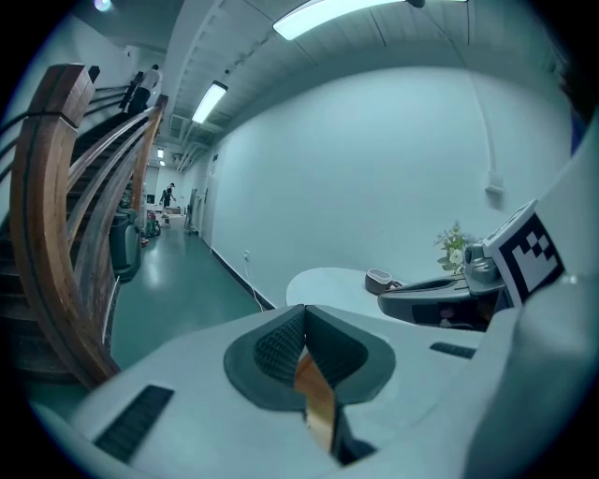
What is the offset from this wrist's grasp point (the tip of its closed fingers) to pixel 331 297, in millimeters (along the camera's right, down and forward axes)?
(80, 125, 281)

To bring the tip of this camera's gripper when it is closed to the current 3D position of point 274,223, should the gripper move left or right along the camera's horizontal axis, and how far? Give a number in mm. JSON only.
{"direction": "left", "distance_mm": 241}

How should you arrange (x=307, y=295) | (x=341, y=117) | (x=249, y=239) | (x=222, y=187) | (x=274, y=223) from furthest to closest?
(x=222, y=187), (x=249, y=239), (x=274, y=223), (x=341, y=117), (x=307, y=295)

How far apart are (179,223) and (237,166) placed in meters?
3.050

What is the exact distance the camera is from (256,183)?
1.391 meters

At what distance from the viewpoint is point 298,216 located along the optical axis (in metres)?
1.036

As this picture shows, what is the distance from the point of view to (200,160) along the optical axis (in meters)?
3.338

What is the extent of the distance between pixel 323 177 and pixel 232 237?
1.383 m

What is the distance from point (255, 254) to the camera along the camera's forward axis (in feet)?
4.556

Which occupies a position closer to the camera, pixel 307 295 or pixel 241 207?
pixel 307 295

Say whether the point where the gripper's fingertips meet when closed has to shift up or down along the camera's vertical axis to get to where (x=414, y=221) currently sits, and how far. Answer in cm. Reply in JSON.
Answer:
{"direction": "up", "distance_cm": 13.2}

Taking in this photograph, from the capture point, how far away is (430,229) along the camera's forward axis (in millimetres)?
531

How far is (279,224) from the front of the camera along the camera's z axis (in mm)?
1159

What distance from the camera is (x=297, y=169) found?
1.048 m

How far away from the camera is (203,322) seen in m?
0.904

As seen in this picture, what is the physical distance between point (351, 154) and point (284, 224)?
690 mm

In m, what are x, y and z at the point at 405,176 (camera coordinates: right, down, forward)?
(0.532, -0.313, 0.597)

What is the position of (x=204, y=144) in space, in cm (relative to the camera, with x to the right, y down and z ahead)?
(-247.2, -236.4, 279.1)

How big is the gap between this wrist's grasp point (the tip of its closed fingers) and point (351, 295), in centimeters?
37.4

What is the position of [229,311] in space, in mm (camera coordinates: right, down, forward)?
(-656, 674, 1123)

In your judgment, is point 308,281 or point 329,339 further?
point 308,281

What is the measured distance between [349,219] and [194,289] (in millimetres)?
1627

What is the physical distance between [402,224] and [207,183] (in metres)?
3.452

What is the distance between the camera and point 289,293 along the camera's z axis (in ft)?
1.230

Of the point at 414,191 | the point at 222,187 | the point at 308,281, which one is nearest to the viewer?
the point at 308,281

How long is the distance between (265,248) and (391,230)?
3.348 ft

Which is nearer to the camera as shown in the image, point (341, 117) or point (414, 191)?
point (414, 191)
